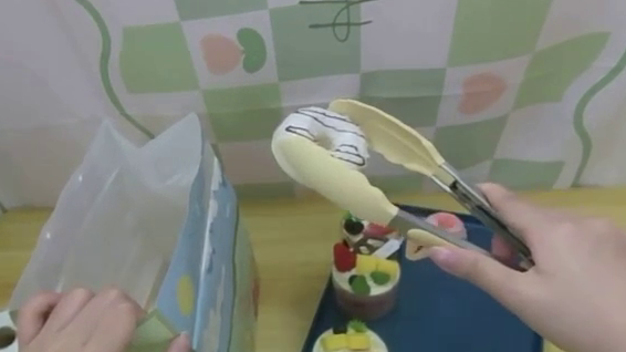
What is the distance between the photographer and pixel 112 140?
1.458ft

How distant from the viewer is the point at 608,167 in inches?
26.72

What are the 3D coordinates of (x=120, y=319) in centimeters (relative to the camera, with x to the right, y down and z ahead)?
(-10.4, 8.6, 26.9)

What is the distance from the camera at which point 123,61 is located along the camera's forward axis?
21.20 inches

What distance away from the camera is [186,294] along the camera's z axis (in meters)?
0.33

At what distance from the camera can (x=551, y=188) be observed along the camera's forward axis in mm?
702

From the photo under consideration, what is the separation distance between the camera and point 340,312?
1.872ft

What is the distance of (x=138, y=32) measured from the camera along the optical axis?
0.51 m

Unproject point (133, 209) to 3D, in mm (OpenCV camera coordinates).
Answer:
(-180, 37, 513)

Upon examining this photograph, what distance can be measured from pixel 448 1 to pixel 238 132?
0.26 m

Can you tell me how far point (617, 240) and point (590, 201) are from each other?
407mm

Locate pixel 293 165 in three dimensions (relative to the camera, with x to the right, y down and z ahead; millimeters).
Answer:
(-14, -8, 357)

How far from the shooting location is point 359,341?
467mm

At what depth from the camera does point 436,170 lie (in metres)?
0.38
